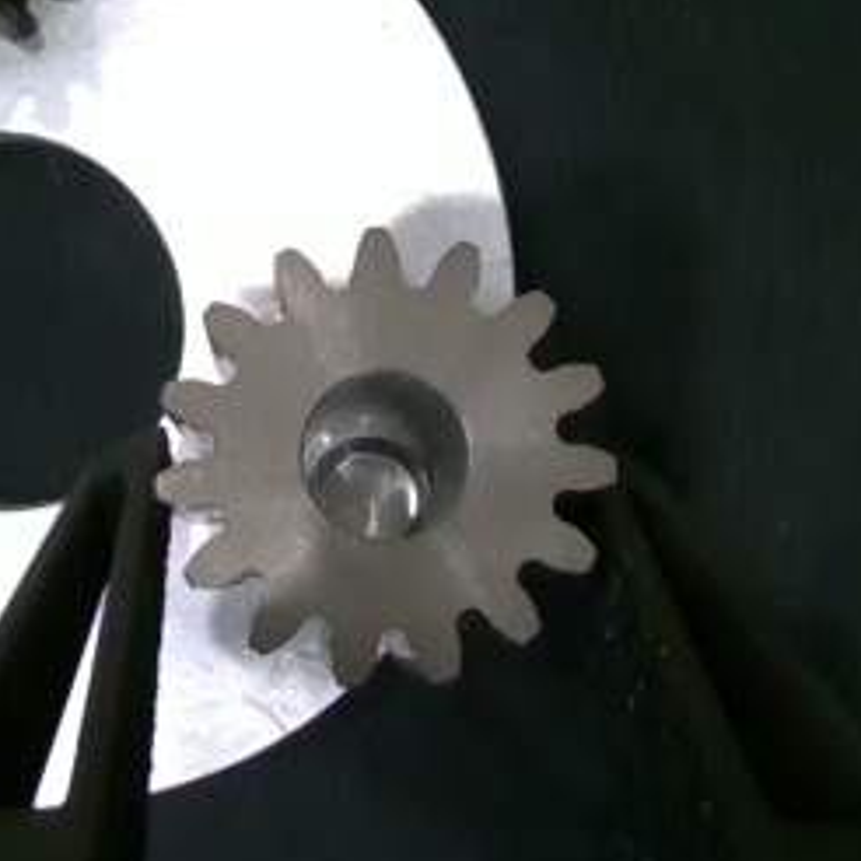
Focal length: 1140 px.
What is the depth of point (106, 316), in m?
0.16
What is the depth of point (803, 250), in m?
0.15
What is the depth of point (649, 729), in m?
0.10
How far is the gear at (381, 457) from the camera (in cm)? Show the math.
True span ≈ 4.2 cm
Opposite edges: (175, 466), (595, 449)
Span in the image = √((595 - 175)² + (466 - 449)²) = 420 px
Distance from the camera = focal length · true span / span in the image = 1140 · 4.2 / 420 = 11.4 cm
